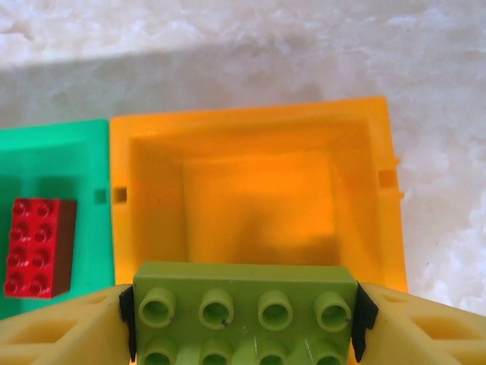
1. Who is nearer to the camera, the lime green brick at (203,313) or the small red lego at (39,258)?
The lime green brick, it seems.
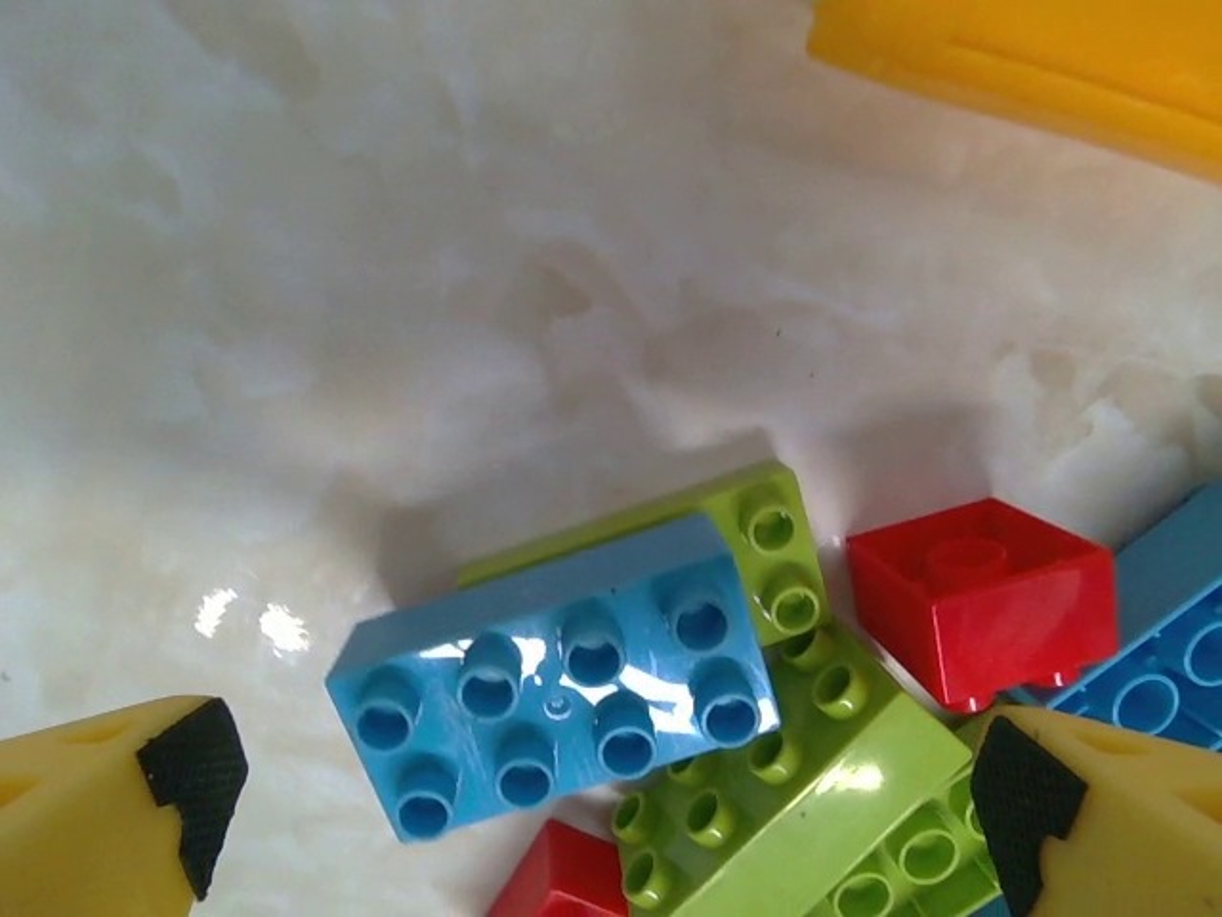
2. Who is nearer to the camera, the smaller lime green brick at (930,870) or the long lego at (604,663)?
The long lego, it seems.
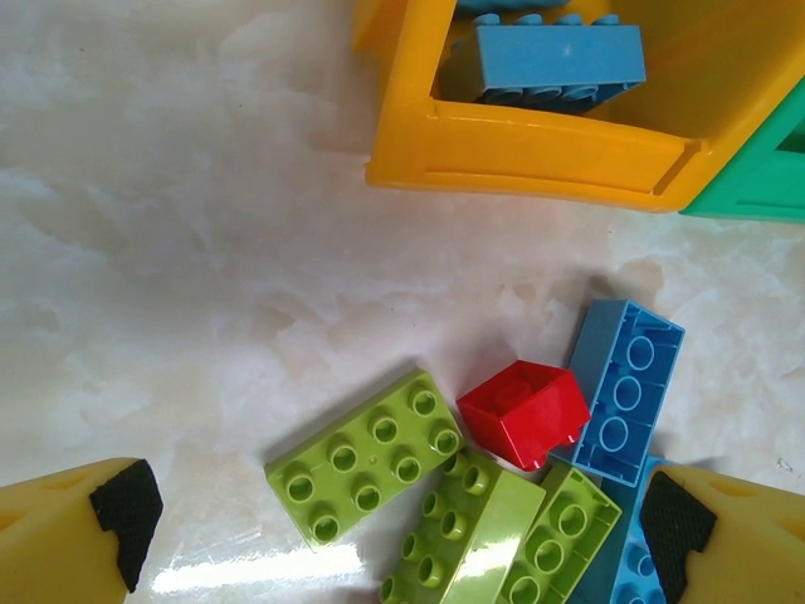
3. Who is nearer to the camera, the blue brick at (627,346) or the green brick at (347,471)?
The green brick, it seems.
